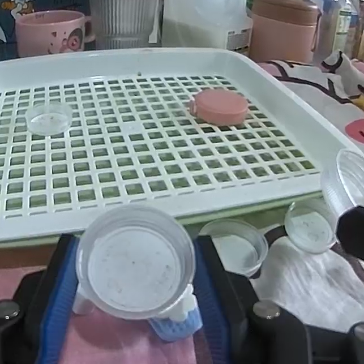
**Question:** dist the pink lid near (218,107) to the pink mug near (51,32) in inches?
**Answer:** About 8.3 in apart.

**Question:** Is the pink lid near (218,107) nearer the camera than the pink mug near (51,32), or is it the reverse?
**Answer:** The pink lid sits closer.

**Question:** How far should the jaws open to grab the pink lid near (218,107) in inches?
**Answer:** 2.0 in

